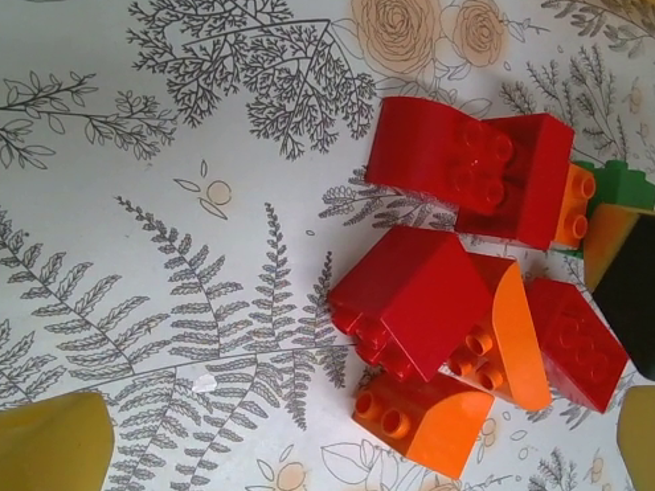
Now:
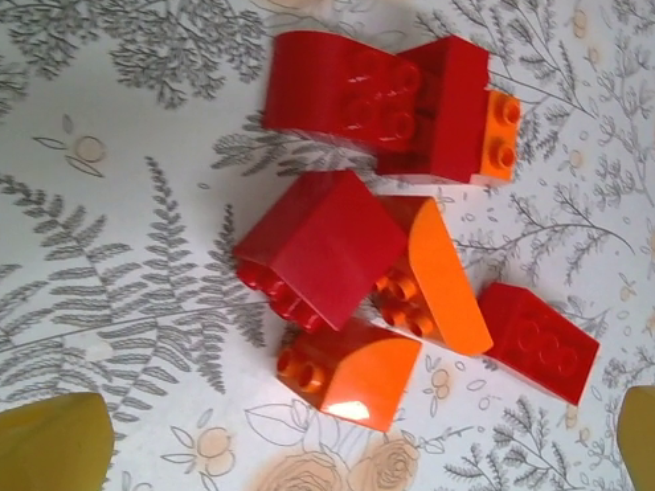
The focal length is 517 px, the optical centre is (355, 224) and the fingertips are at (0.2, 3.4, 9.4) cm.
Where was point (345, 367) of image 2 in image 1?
[429, 416]
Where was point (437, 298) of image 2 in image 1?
[511, 355]
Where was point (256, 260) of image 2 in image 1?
[349, 306]
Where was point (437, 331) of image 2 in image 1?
[507, 386]
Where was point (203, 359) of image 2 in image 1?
[291, 396]
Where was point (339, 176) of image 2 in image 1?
[442, 237]
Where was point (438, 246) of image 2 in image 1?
[518, 307]
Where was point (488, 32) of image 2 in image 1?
[559, 104]
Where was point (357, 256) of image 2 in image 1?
[451, 312]
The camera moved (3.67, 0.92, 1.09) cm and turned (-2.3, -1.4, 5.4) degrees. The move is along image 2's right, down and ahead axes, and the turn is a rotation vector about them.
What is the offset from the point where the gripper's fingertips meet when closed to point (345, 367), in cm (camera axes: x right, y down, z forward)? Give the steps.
In image 1: (429, 416)
Lens distortion: small
Corrected for the turn = (429, 416) rotated by (2.3, 1.4, -5.4) degrees = (457, 385)
Shift in x = 457 − 345 = 112 px
Pixels from centre = 457 − 355 = 102 px
Depth = (focal length × move right − pixels from centre × move ahead) ÷ shift = (517 × 3.67 − 102 × 1.09) ÷ 112 = (1897.39 − 111.18) ÷ 112 = 1786.21 ÷ 112 = 15.9 cm
Right of the camera = (x − centre x) × depth ÷ focal length = (345 − 355) × 15.9 ÷ 517 = -0.3 cm
Down from the camera = (y − centre y) × depth ÷ focal length = (367 − 224) × 15.9 ÷ 517 = 4.4 cm
Offset = (right, down, depth) − fingertips = (-0.3, 4.4, 15.9) − (0.2, 3.4, 9.4) = (-0.5, 1.0, 6.5) cm
If I closed now, would that point be between the fingertips? no
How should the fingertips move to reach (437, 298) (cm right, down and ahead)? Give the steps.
In image 1: (511, 355)
Lens distortion: small
Corrected for the turn = (511, 355) rotated by (2.3, 1.4, -5.4) degrees = (534, 318)
Shift in x = 534 − 437 = 97 px
Pixels from centre = 534 − 355 = 179 px
Depth = (focal length × move right − pixels from centre × move ahead) ÷ shift = (517 × 3.67 − 179 × 1.09) ÷ 97 = (1897.39 − 195.11) ÷ 97 = 1702.28 ÷ 97 = 17.5 cm
Right of the camera = (x − centre x) × depth ÷ focal length = (437 − 355) × 17.5 ÷ 517 = 2.8 cm
Down from the camera = (y − centre y) × depth ÷ focal length = (298 − 224) × 17.5 ÷ 517 = 2.5 cm
Offset = (right, down, depth) − fingertips = (2.8, 2.5, 17.5) − (0.2, 3.4, 9.4) = (2.6, -0.9, 8.1) cm
If I closed now, would that point be between the fingertips? no
